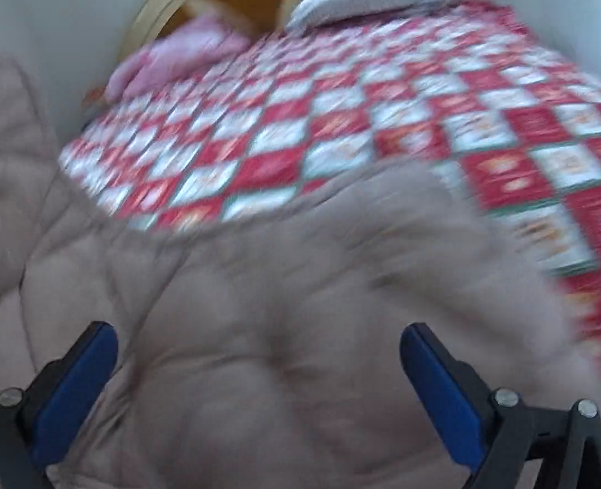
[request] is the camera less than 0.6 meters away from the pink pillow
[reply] no
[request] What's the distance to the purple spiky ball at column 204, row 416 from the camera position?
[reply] I can't spot any purple spiky ball.
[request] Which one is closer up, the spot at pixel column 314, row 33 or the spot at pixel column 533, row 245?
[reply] The spot at pixel column 533, row 245.
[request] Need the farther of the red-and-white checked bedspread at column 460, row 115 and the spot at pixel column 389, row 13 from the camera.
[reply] The spot at pixel column 389, row 13.
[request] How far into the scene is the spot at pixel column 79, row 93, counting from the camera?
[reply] The spot at pixel column 79, row 93 sits about 1.611 meters away.
